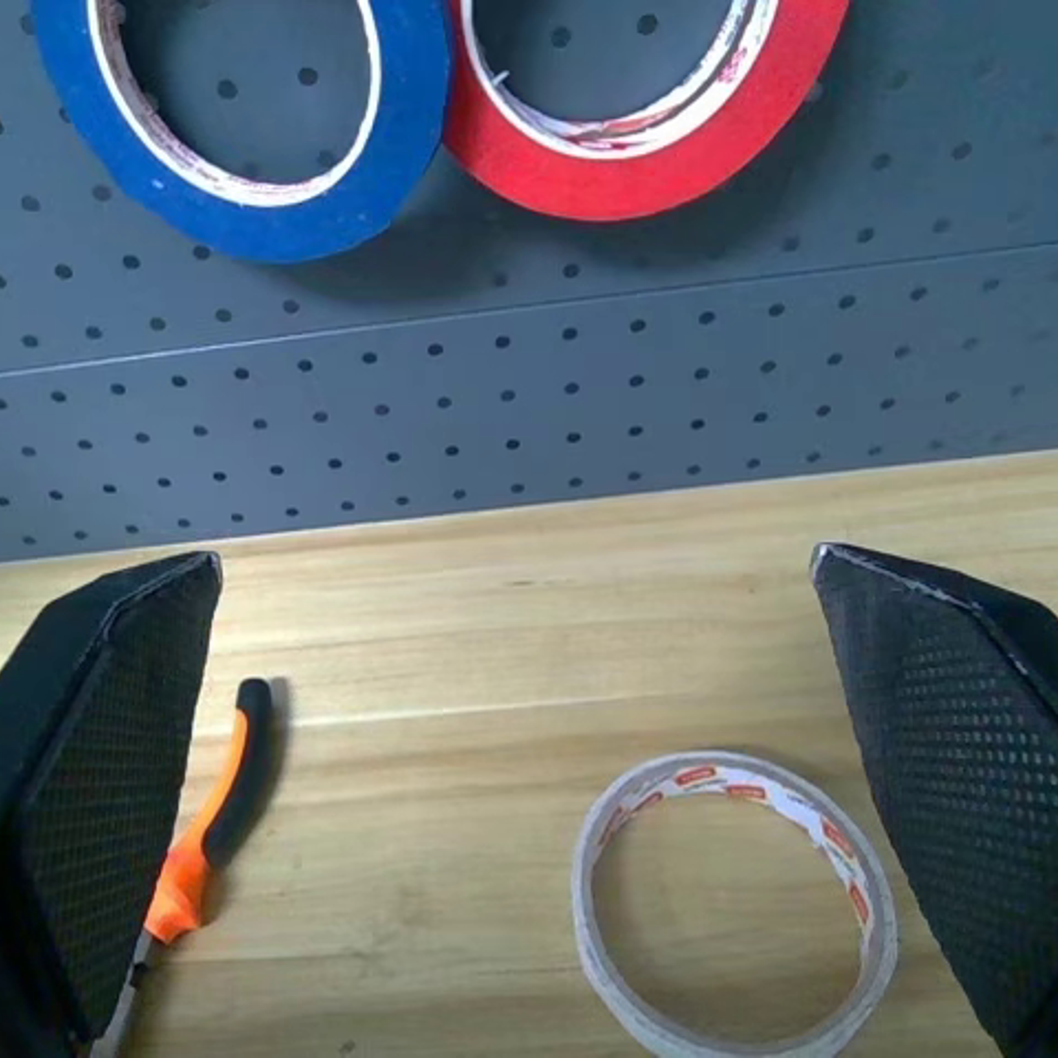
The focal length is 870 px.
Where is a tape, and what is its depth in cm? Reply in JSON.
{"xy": [691, 772], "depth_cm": 27.8}
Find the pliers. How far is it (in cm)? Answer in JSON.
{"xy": [219, 827], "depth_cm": 28.5}
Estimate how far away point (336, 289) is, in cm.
31.2
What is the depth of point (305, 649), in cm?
35.4
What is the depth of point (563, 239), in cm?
29.8
